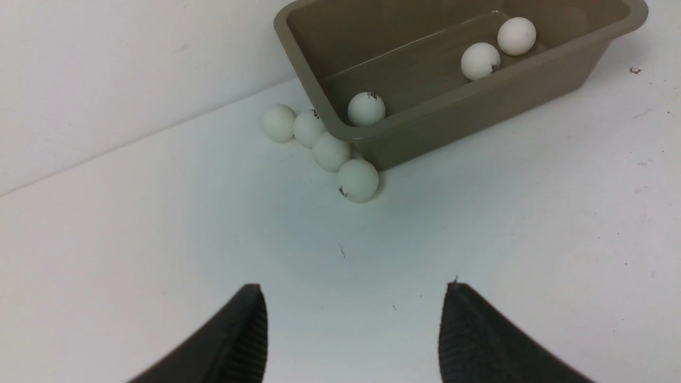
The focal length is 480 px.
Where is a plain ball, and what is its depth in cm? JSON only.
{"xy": [358, 174], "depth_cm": 43.0}
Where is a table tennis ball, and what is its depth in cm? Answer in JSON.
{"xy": [481, 59], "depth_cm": 47.8}
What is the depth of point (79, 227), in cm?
49.3
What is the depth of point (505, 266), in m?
0.392
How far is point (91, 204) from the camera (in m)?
0.510
